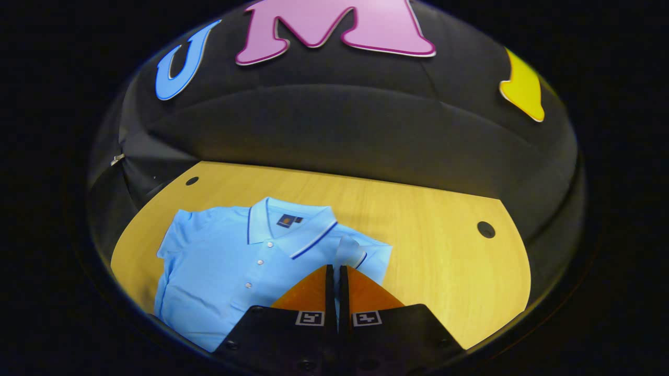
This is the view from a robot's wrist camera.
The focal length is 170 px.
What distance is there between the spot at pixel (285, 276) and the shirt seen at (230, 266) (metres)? 0.096
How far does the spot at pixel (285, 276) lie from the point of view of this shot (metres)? 0.203
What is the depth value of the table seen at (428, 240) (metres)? 0.243
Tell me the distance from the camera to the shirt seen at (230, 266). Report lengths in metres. 0.202
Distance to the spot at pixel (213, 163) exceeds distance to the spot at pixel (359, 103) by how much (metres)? 0.256
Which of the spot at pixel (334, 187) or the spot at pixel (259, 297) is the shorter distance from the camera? spot at pixel (259, 297)
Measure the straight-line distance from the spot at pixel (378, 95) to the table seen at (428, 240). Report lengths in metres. 0.303
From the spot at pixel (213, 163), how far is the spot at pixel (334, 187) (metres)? 0.518
